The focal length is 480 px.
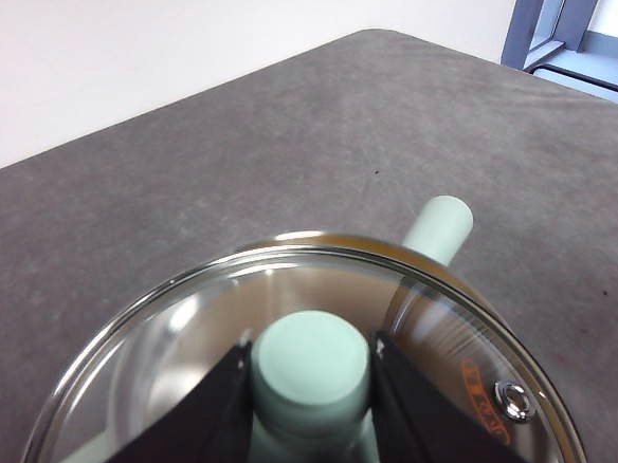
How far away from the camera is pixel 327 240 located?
196 mm

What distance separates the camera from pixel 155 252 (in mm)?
427

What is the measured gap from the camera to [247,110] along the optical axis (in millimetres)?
628

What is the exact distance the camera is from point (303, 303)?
18.3 cm

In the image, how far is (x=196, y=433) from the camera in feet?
0.256

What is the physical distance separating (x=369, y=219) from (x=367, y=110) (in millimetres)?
226

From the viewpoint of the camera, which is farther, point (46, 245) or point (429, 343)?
point (46, 245)

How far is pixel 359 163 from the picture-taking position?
54.3cm

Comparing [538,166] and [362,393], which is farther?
[538,166]

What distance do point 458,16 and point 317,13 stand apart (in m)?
0.496

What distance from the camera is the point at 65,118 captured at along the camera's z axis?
21.44 inches

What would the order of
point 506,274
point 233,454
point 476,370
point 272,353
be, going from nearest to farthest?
1. point 233,454
2. point 272,353
3. point 476,370
4. point 506,274

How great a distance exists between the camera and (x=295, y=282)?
0.187 metres

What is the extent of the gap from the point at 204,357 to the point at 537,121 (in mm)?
594

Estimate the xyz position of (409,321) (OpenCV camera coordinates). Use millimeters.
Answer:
(37, 33, 177)

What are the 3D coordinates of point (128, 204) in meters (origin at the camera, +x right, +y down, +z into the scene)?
(-0.177, -0.027, 0.475)

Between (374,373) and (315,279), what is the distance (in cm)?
8.5

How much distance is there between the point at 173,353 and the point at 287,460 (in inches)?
2.69

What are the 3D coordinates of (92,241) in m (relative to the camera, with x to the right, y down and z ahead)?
(-0.194, 0.009, 0.435)

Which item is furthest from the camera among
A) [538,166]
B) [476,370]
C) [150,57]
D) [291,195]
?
[150,57]

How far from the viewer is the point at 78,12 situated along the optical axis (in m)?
0.504

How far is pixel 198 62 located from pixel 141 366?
1.830ft
